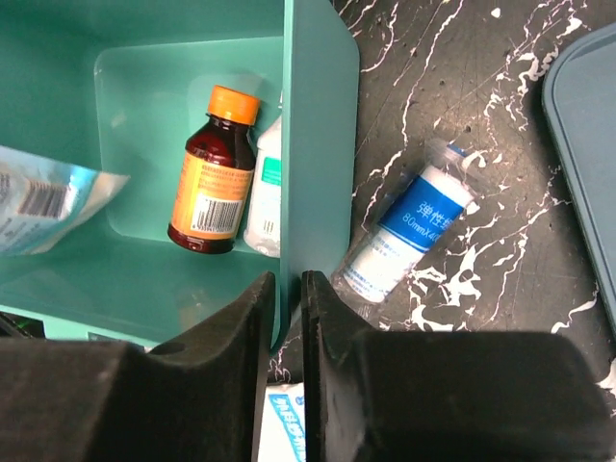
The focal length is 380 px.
Query: Should the gripper move right or left so that it ends up closer to the white bottle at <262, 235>?
Result: Left.
Query: Answer right or left: where is the white packet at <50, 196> relative to the orange cap at <229, 105> in the photo?
Result: Left.
Query: Relative to the photo, should the orange cap at <229, 105> be pushed down or up so it arrives at the white packet?
Result: Down.
